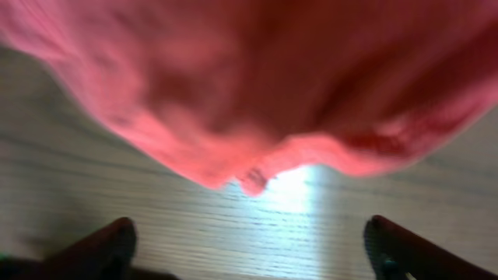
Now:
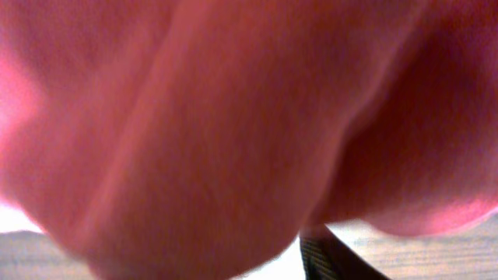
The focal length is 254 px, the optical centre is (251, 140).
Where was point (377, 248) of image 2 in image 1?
[344, 191]
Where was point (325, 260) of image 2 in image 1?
on the gripper
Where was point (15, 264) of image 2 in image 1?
[108, 168]
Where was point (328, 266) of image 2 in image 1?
on the gripper
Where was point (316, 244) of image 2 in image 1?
on the gripper
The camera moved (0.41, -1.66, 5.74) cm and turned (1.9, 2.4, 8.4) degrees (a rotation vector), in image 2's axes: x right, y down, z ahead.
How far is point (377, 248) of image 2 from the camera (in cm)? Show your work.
Match in image 1: (344, 191)
Lens distortion: small
Without the rotation = (344, 191) rotated by (-1.9, -2.4, -8.4) degrees = (340, 186)
Shift in y = 186 - 248 = -62 px
Pixels from centre = 186 - 140 = 46 px
Depth = (focal length * move down - pixels from centre * move ahead) / shift = (254 * (-1.66) - 46 * 5.74) / (-62) = (-421.64 - 264.04) / (-62) = -685.68 / (-62) = 11.1 cm
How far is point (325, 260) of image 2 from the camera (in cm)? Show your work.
Match in image 1: it moves with the camera, so can't triangulate
Depth by eye ~ 6.6 cm
